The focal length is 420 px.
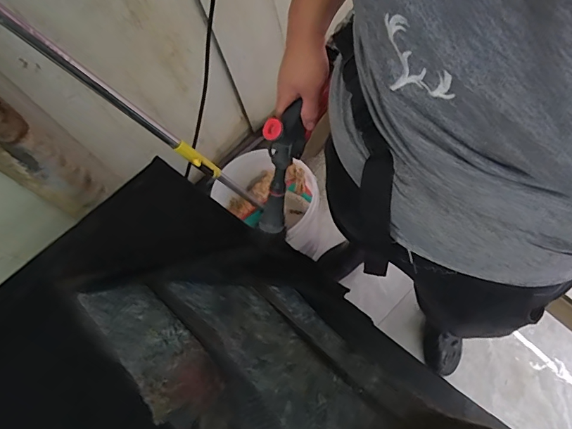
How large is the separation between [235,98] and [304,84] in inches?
35.90

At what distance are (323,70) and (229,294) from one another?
1.317 feet

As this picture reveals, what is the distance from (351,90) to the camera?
40.8cm

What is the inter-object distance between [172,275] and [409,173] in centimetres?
51.0

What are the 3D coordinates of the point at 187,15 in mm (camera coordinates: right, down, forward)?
(-244, -499, 1089)

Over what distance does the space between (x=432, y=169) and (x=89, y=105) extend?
0.982m

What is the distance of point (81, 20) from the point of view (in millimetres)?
931

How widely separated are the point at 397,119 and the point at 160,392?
0.559 metres

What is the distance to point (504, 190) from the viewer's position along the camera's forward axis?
0.291 meters

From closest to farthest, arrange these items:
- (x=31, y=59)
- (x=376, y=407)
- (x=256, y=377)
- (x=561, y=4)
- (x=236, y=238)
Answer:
(x=561, y=4), (x=376, y=407), (x=256, y=377), (x=236, y=238), (x=31, y=59)

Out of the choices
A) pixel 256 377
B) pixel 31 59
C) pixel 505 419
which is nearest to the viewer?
pixel 256 377

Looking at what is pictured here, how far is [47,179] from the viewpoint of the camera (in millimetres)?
931

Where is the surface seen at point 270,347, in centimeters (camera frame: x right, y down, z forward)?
(-2.3, 21.4, 69.0)

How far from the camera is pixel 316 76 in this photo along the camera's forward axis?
21.94 inches

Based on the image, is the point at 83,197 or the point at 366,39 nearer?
the point at 366,39

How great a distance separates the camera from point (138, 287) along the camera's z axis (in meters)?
0.769

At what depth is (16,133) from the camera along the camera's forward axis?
0.831 meters

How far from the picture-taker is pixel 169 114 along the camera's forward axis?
4.033 ft

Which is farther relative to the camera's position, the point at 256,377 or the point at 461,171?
the point at 256,377

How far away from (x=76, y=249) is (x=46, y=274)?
0.066 metres

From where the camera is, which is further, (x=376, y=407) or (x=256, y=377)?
(x=256, y=377)

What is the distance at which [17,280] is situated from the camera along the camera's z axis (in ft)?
2.779

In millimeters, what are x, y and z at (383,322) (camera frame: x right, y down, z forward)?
(304, 336, 1301)
